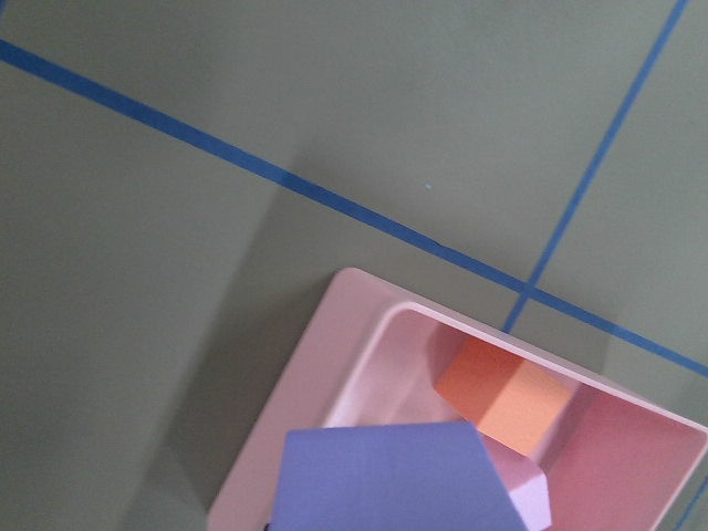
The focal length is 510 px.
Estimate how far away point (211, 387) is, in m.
0.356
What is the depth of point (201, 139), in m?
0.308
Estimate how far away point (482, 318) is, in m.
0.424
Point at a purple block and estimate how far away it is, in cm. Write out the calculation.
Position in the image: (404, 476)
Endpoints: (280, 476), (498, 476)
Size in the image = 498 - 280 = 218 px
True size ≈ 5.6 cm
Distance = focal length * true size / size in the image = 510 * 5.6 / 218 = 13.1 cm
